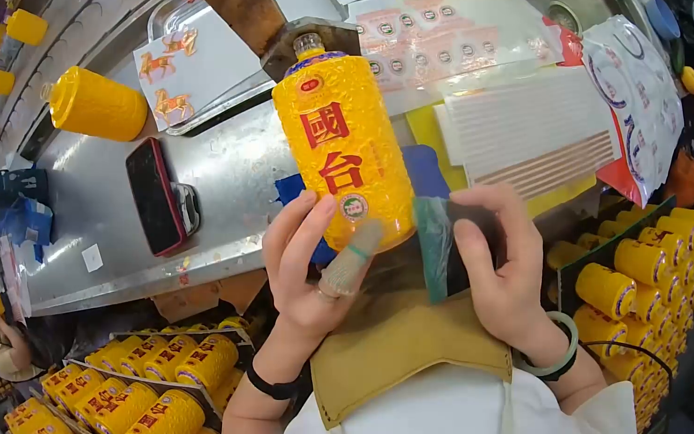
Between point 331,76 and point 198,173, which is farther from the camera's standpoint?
point 198,173

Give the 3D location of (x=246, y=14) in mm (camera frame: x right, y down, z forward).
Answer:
(-76, -150, 167)

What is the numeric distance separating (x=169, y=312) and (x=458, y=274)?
0.751 m

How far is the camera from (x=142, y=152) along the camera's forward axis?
1.133 feet

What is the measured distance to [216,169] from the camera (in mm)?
350

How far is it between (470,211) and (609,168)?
0.311 m

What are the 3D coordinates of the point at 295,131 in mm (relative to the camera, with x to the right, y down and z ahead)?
(-39, -64, 207)

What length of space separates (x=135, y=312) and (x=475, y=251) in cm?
122.7

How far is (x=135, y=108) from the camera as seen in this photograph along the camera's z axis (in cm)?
32.1

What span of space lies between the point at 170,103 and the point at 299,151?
0.879 feet

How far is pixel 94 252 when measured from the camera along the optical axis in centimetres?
39.9

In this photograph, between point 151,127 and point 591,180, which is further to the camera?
point 151,127

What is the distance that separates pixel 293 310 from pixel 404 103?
24.1 cm

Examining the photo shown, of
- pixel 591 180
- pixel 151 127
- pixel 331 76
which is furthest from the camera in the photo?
pixel 151 127

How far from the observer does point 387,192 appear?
21.3 cm

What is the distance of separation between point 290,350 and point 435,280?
0.169 meters

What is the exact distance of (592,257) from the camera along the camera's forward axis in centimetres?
46.6

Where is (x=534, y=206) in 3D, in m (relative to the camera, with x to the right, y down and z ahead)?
(0.244, -0.008, 0.316)

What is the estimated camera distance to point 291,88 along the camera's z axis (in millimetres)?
193

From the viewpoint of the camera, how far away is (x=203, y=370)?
0.450m

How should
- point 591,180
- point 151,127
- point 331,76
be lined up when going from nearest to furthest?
1. point 331,76
2. point 591,180
3. point 151,127

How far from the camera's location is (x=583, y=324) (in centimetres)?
42.5
